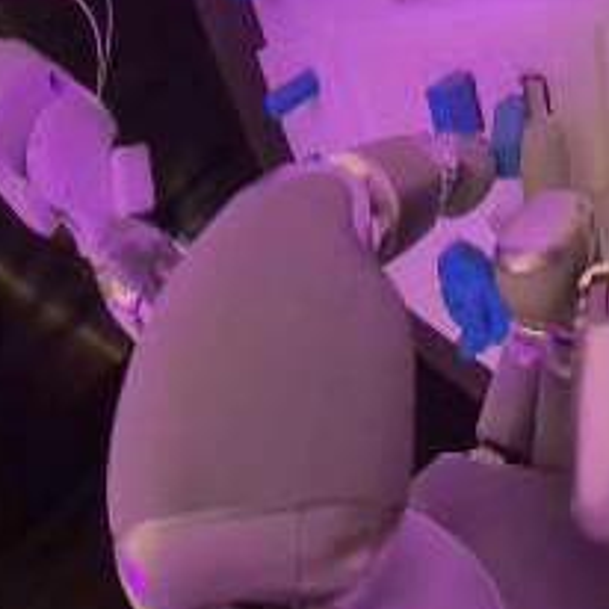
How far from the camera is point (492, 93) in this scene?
134 mm

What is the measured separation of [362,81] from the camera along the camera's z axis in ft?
0.743

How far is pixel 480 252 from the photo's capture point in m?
0.211

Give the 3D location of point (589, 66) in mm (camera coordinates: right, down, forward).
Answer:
(85, -60, 92)

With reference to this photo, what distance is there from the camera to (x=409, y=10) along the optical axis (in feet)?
0.520

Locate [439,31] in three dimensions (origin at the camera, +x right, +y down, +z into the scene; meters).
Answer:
(0.052, -0.093, 0.147)

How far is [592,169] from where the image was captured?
11.0 cm

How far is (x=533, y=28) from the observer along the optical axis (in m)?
0.104

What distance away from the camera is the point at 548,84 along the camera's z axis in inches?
4.28

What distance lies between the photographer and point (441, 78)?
0.473 feet

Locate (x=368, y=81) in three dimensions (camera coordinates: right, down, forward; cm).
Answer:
(3.3, -10.5, 22.0)

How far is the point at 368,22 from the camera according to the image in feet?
0.629

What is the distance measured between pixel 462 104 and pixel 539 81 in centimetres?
3.5
